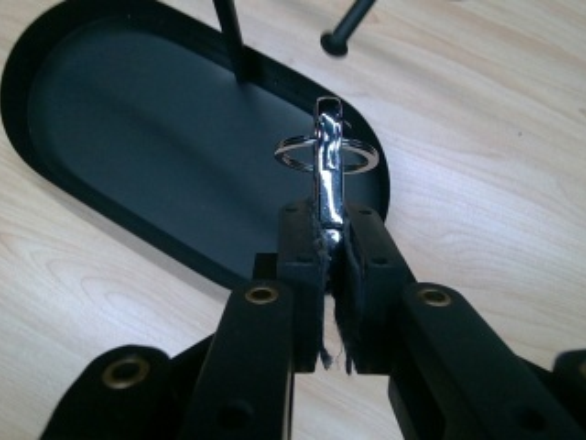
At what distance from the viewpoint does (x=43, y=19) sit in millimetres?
290

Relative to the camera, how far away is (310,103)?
0.302 metres

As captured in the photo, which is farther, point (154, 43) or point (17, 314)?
point (154, 43)

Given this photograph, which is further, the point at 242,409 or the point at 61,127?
the point at 61,127

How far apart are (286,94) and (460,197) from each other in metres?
0.152

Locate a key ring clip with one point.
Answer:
(326, 156)

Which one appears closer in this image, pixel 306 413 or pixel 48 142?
pixel 306 413

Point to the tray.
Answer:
(88,118)

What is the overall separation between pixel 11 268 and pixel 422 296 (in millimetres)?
321

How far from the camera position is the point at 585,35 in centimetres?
31.4

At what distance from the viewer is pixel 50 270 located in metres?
0.293

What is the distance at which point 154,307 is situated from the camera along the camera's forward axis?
287 mm

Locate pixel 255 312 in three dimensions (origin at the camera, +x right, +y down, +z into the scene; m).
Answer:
(-0.006, 0.016, 0.068)

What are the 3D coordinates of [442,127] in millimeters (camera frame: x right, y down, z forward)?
(114, -71, 304)

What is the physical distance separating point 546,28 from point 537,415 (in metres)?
0.363

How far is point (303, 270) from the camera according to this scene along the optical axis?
0.080 m

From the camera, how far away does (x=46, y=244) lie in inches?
11.65

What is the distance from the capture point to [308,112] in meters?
0.302

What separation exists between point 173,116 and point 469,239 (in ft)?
0.794
